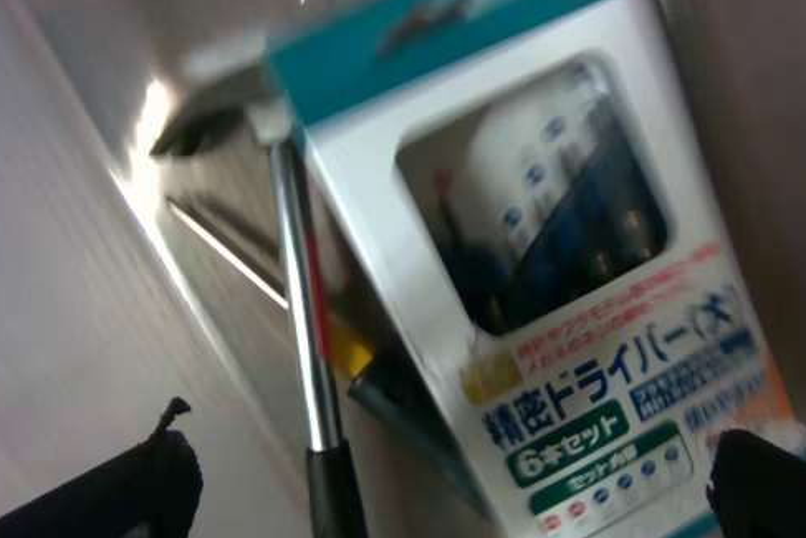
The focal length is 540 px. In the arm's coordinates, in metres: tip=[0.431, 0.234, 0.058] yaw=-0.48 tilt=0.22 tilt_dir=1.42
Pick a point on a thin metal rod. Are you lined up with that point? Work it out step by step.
Thin metal rod: pixel (307, 298)
Going straight down, the gripper lands at: (457, 415)
Gap right in the picture ≈ -0.042 m
Gap up in the picture ≈ 0.018 m
Picture right, in the arm's axes = (cos(yaw), sin(yaw)) = (cos(-0.48), sin(-0.48)) = (0.887, -0.462)
Picture up, in the arm's axes = (-sin(yaw), cos(yaw)) = (0.462, 0.887)
Move = gap right * picture right + gap up * picture up = -0.042 * (0.887, -0.462) + 0.018 * (0.462, 0.887) = (-0.029, 0.035) m
Target = tip + move = (0.431, 0.234) + (-0.029, 0.035) = (0.402, 0.269) m
Length of the move = sqrt((-0.029)^2 + 0.035^2) = 0.045 m
Lined up (within 0.02 m)? 0.045 >= 0.02, so no
